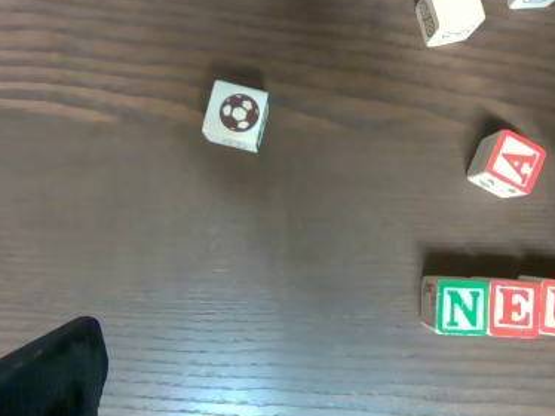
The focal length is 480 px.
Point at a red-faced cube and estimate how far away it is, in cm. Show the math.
Position in the image: (511, 158)
Endpoints: (477, 150), (535, 179)
Apparent size = sqrt((535 - 477)^2 + (179 - 150)^2) = 65 px
True size: about 3.8 cm
Depth = focal length * true size / apparent size = 480 * 3.8 / 65 = 28.1 cm
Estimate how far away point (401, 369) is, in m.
0.287
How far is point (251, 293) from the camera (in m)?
0.282
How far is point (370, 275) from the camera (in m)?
0.292
